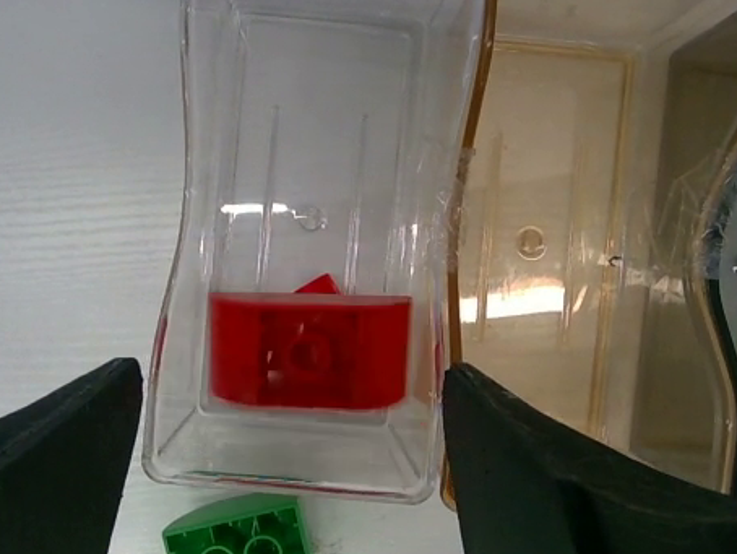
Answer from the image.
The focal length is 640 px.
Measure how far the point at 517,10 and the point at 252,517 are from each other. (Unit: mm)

Approximately 188 mm

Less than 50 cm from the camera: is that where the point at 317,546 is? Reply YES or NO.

YES

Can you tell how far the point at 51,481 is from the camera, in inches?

Approximately 3.7 in

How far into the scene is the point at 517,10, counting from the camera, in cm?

Approximately 20.9 cm

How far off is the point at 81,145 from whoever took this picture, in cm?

Approximately 22.3 cm

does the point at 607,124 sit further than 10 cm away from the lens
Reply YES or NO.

YES

